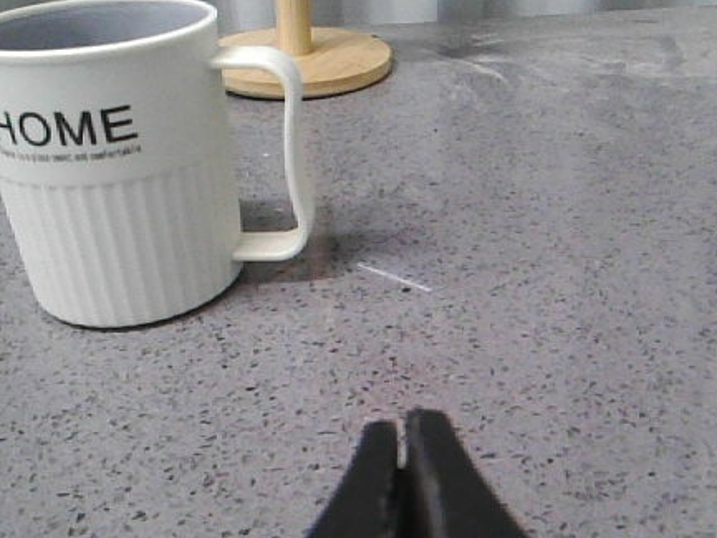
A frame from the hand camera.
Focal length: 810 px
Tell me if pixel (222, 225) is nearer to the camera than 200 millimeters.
No.
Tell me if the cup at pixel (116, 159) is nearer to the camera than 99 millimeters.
No.
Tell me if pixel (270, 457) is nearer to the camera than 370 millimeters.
Yes.
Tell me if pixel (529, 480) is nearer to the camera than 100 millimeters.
No.
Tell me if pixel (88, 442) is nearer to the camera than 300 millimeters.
Yes.
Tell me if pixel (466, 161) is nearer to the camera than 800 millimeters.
Yes.
